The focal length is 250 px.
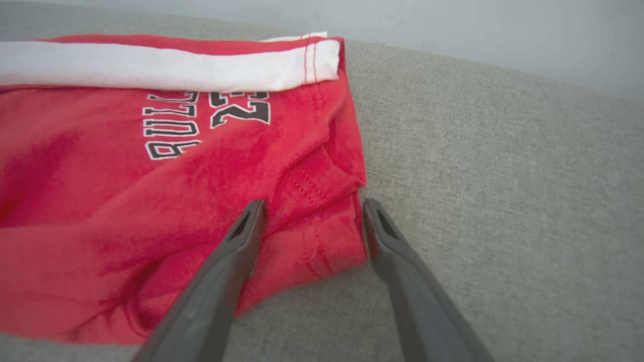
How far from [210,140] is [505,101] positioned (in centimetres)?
15.1

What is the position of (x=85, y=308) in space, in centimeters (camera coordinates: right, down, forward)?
(-7.6, 4.2, 7.6)

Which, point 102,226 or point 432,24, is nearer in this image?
point 102,226

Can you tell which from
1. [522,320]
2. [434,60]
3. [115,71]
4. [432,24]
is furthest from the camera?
[432,24]

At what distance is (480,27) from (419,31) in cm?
5.9

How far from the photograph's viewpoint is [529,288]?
3.27 inches

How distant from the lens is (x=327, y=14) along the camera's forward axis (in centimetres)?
29.0

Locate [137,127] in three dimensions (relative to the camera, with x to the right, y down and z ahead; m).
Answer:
(-0.081, -0.023, 0.107)

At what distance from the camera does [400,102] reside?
0.425ft

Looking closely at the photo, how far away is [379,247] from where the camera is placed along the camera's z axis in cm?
8.0

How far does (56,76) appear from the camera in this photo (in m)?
0.113

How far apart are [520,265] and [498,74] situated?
11.5 centimetres

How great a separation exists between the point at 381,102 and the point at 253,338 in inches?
4.64

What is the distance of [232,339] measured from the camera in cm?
7.8

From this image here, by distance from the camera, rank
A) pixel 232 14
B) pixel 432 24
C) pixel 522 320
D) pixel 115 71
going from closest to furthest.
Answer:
pixel 522 320, pixel 115 71, pixel 432 24, pixel 232 14

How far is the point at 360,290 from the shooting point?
84 millimetres

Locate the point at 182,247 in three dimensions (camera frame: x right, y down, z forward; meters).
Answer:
(-0.049, 0.024, 0.088)

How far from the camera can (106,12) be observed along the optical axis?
197 mm

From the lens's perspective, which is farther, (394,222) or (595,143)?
(595,143)

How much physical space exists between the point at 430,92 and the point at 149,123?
141 mm

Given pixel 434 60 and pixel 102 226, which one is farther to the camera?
pixel 434 60

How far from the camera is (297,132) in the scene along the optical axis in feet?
0.349

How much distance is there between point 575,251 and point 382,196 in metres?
0.075
